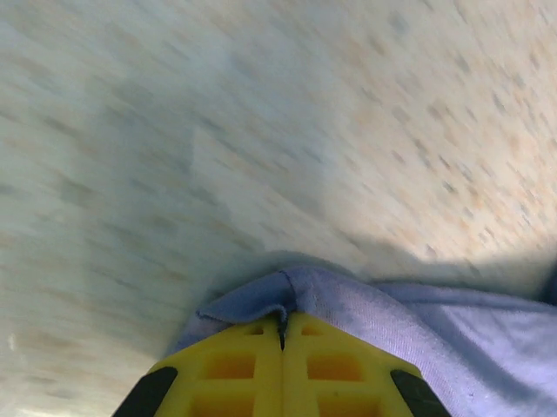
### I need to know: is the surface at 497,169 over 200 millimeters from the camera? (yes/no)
no

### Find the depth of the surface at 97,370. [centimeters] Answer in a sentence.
The estimated depth of the surface at 97,370 from the camera is 8.0 centimeters.

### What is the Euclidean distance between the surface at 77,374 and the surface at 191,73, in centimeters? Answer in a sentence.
Going straight from the surface at 77,374 to the surface at 191,73 covers 7.5 centimeters.

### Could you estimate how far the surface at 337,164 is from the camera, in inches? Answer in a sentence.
The surface at 337,164 sits 3.7 inches from the camera.

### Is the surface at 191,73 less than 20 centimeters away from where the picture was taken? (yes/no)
yes

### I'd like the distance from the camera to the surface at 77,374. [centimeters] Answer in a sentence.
In camera coordinates, the surface at 77,374 has a depth of 7.9 centimeters.

